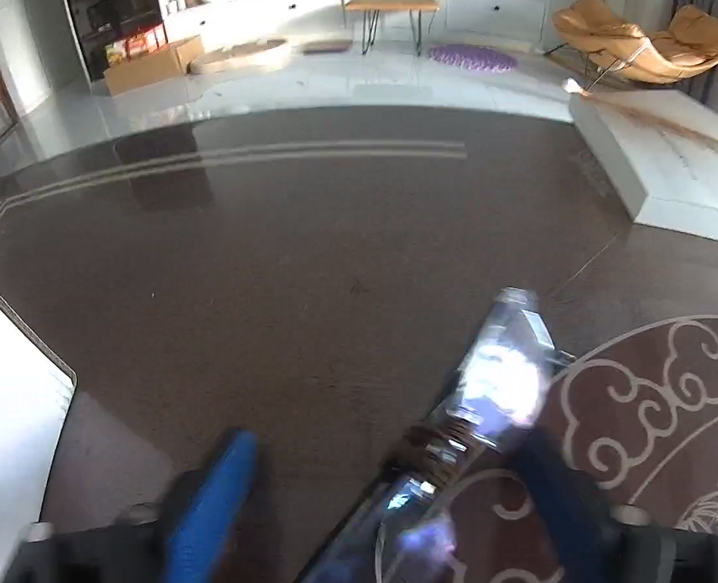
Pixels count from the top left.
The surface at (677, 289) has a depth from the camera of 158 millimetres.
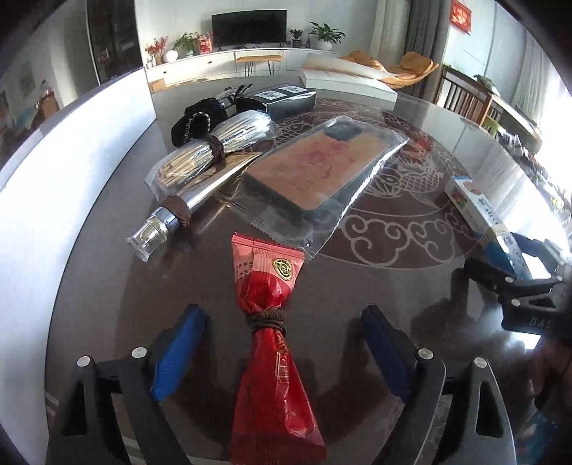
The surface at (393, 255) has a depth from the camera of 149 millimetres.
